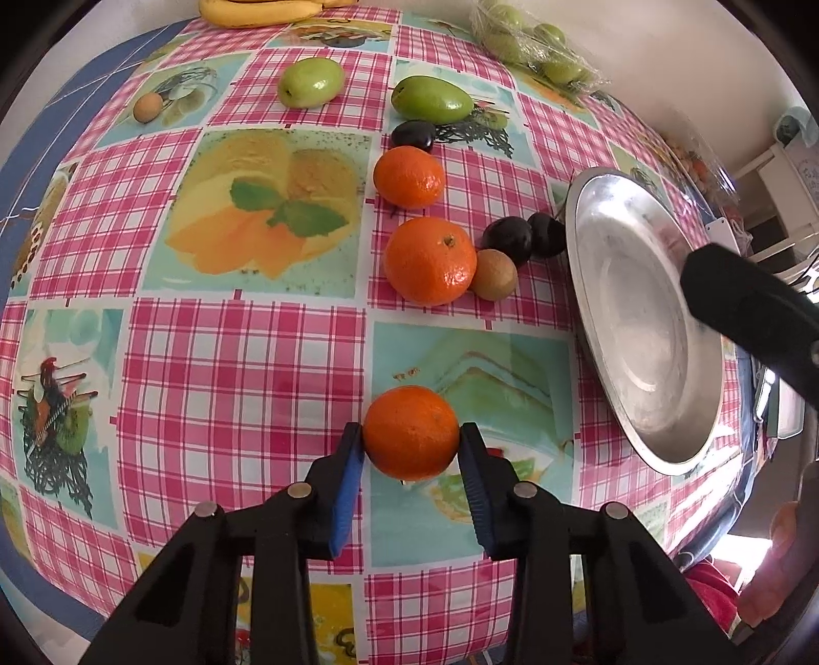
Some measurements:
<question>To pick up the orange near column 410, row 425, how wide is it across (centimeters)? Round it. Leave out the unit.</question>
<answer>3</answer>
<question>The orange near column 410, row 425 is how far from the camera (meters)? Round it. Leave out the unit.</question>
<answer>0.10</answer>
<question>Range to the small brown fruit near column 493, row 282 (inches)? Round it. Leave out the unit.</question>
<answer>5</answer>
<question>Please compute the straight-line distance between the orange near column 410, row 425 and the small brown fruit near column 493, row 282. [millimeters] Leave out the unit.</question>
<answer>77</answer>
